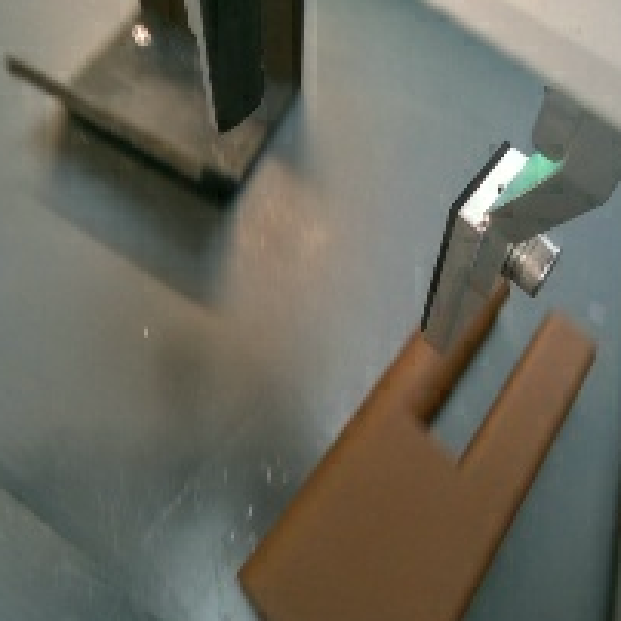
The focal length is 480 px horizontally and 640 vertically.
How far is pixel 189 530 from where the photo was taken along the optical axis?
7.34 inches

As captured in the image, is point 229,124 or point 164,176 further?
point 164,176

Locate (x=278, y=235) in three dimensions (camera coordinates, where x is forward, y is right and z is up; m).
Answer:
(0.248, -0.017, 0.029)

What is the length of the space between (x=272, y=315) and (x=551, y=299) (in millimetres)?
140

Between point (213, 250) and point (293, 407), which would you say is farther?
point (213, 250)

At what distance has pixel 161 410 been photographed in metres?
0.206

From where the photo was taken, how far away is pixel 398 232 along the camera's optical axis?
0.830 ft

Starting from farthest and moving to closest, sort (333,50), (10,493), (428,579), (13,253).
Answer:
1. (333,50)
2. (13,253)
3. (10,493)
4. (428,579)

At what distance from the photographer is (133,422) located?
0.666ft

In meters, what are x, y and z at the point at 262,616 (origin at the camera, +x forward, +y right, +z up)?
(0.156, -0.015, -0.074)

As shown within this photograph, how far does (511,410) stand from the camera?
0.188m

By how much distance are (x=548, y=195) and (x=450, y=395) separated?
0.130 metres

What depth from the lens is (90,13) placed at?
31.8 centimetres

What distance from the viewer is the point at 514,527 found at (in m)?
0.193

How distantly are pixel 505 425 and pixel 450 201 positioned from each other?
11.1 centimetres

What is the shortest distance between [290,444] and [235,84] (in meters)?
0.109

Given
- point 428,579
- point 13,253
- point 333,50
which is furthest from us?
point 333,50

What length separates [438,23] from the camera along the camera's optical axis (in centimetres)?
33.3

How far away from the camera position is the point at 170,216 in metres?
0.250

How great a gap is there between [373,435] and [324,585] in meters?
0.044

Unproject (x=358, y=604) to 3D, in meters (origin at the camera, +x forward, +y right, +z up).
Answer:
(0.157, 0.015, -0.071)

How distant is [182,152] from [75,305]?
7.5cm

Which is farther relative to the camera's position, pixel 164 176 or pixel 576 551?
pixel 164 176
